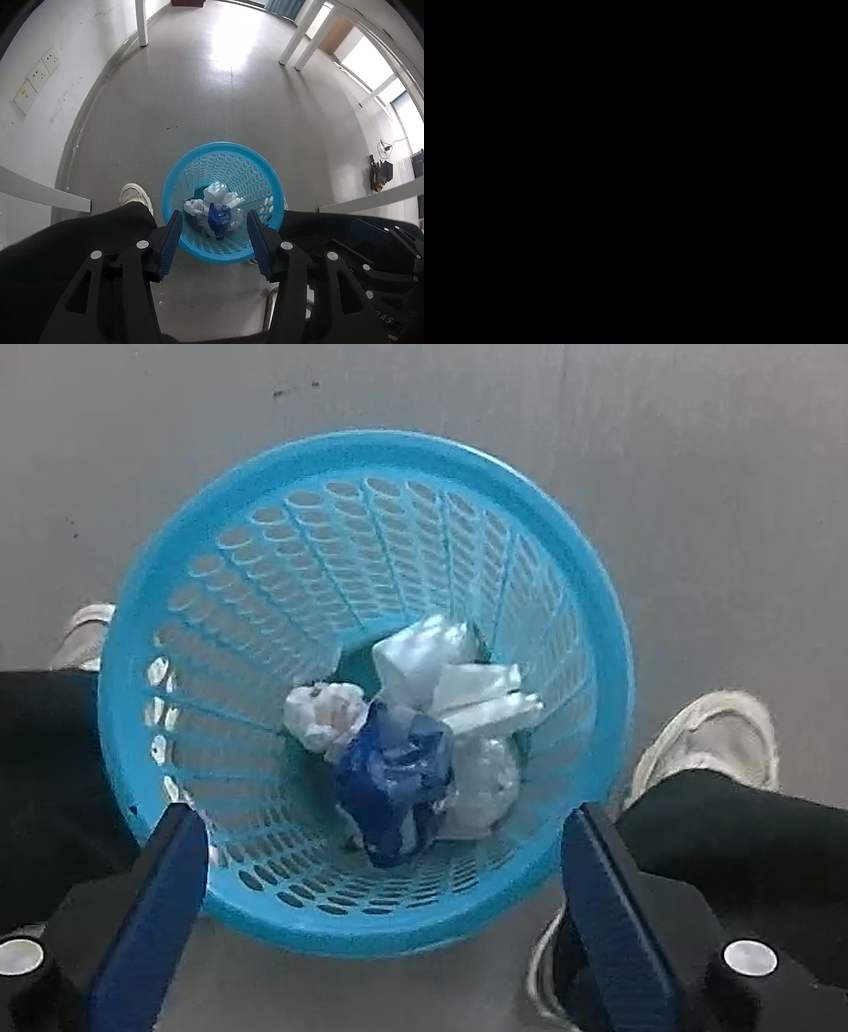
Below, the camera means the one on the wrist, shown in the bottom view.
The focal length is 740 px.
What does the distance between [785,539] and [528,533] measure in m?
0.338

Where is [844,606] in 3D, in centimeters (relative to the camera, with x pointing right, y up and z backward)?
(36.1, 6.4, -55.0)

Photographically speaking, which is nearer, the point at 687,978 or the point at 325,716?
the point at 687,978

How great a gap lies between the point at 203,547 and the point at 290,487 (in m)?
0.057

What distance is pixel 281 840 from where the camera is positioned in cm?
45.2

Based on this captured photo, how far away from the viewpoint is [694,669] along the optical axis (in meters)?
0.558

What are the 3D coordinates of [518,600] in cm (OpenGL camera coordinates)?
(5.7, 5.3, -43.9)

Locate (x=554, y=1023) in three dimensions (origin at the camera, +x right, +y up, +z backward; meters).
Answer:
(0.102, -0.257, -0.514)

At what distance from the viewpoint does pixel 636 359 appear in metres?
0.616

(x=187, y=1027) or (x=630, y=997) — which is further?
(x=187, y=1027)

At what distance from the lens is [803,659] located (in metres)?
0.547

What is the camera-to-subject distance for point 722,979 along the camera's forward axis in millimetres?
75

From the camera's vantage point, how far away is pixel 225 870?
1.157 ft

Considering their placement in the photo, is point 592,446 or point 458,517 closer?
point 458,517

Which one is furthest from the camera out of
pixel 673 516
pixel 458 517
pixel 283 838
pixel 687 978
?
pixel 673 516

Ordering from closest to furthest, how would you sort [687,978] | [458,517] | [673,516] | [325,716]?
[687,978] < [458,517] < [325,716] < [673,516]

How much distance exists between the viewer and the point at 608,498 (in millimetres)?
593

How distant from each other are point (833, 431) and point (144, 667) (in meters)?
0.619

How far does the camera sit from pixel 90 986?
72 millimetres

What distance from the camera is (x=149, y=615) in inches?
14.65

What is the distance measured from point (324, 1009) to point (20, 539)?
0.536 metres

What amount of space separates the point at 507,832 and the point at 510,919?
11.9 centimetres

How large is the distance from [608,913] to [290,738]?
475 millimetres
